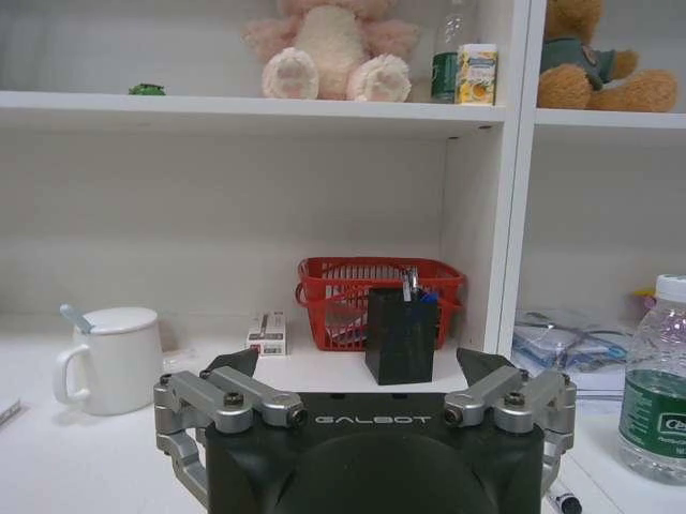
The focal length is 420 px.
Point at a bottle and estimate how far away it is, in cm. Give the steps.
Location: (657, 375)
Endpoints: (652, 307), (652, 471)
Apparent size = 471 - 307 = 164 px
Actual size ≈ 14.1 cm
Depth = focal length * actual size / apparent size = 420 * 14.1 / 164 = 36.1 cm
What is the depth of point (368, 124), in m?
0.566
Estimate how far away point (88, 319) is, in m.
0.457
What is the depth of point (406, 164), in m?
0.747
